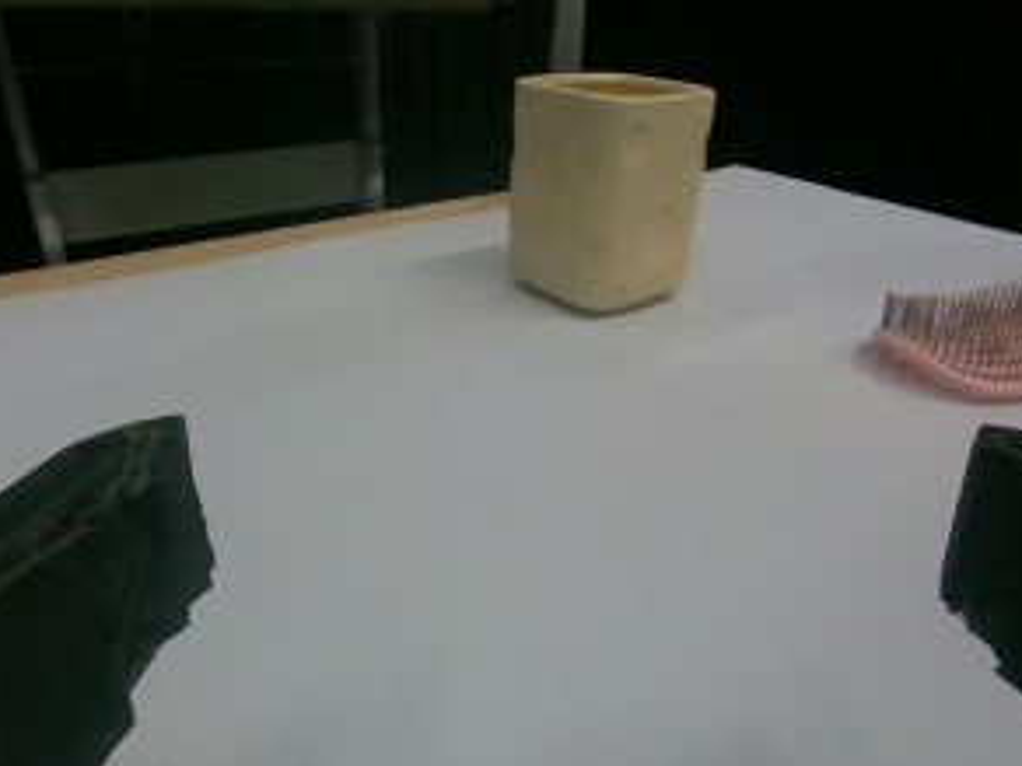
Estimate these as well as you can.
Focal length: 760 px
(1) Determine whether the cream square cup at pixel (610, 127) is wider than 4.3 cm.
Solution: Yes
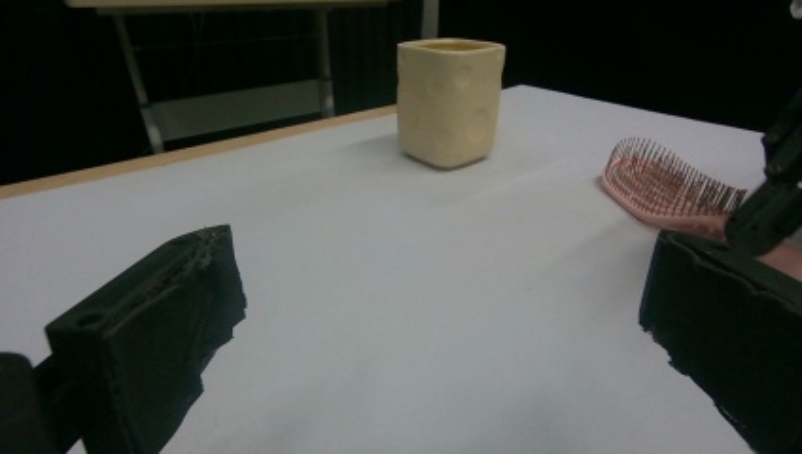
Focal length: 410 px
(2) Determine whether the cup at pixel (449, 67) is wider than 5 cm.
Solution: Yes
